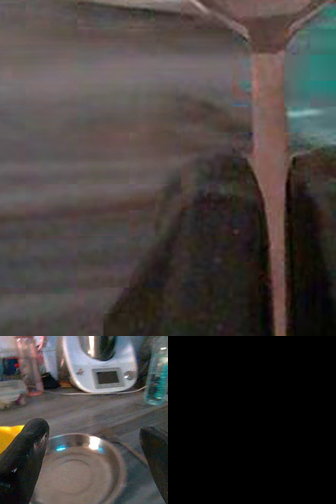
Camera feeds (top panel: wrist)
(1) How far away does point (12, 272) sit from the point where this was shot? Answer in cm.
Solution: 22.1cm
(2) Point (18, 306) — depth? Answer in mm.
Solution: 209mm
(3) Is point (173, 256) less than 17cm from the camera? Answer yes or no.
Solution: yes
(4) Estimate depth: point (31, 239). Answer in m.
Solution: 0.233m
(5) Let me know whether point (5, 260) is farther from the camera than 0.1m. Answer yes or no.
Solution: yes
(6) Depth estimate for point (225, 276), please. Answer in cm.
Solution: 6.6cm
